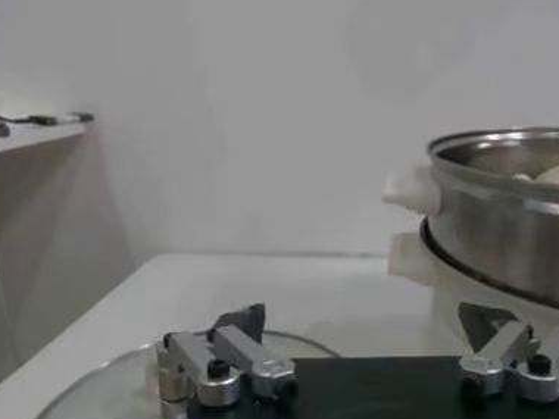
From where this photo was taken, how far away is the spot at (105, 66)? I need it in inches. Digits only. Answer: 29
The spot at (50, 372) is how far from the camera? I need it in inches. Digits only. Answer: 20
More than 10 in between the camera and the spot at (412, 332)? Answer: Yes.
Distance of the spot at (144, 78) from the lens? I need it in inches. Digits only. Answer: 29
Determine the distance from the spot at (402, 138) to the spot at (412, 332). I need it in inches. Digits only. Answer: 11
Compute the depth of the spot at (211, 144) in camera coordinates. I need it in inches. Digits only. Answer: 29
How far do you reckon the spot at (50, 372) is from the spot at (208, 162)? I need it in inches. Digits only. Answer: 14
